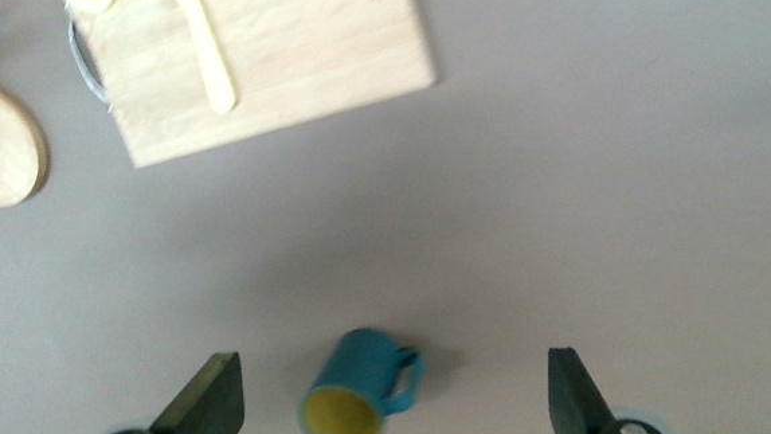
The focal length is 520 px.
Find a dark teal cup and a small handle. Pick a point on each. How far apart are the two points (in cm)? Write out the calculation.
Dark teal cup: pixel (351, 399), depth ≈ 50.6 cm
Small handle: pixel (398, 403), depth ≈ 48.5 cm
Offset across the image ≈ 4.8 cm
Depth offset = 50.6 - 48.5 = 2.1 cm
Distance = √(offset across the image² + depth offset²) = √(4.8² + 2.1²) = 5.2 cm
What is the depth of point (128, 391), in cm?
67.3
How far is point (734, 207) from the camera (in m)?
0.465
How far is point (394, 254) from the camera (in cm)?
54.3
